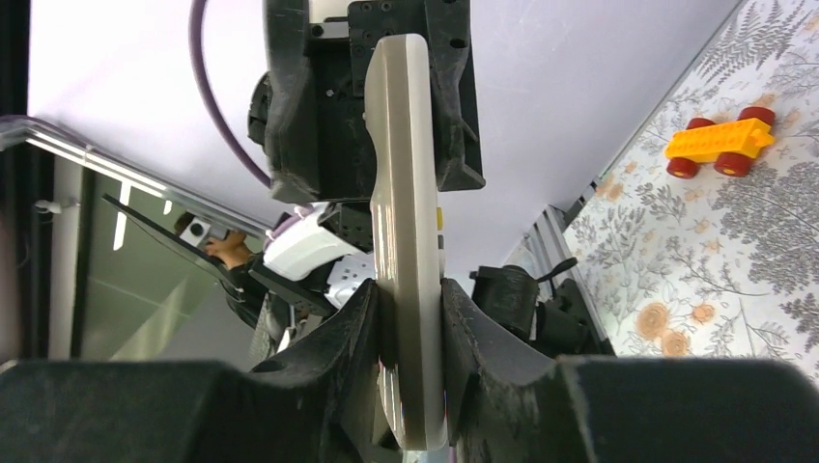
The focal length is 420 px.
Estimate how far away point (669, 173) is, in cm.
46.5
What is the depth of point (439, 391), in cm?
12.2
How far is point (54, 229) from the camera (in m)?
2.470
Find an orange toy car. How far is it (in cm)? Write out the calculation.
Pixel: (726, 144)
Edges: (669, 143), (772, 141)
Size in the image = √((772 - 669)² + (143 - 141)²) = 103 px
True size ≈ 10.0 cm
Distance from the camera = focal length · true size / size in the image = 420 · 10.0 / 103 = 40.8 cm
